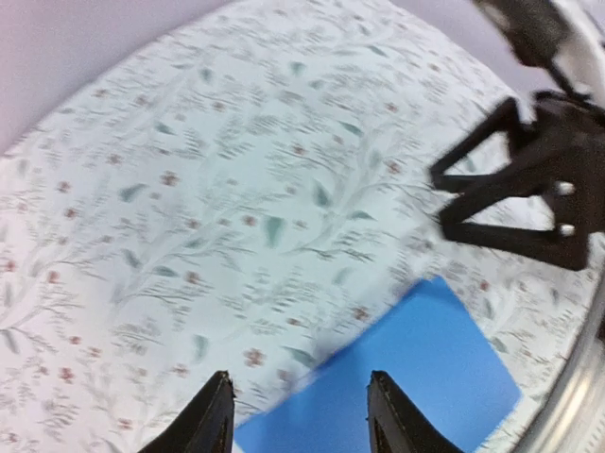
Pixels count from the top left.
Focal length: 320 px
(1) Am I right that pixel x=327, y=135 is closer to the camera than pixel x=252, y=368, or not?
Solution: Nope.
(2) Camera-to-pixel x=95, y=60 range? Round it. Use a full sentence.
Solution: Pixel x=95, y=60 sits 36 cm from the camera.
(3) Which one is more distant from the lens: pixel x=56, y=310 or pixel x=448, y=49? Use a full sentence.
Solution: Of pixel x=56, y=310 and pixel x=448, y=49, the one sitting further away is pixel x=448, y=49.
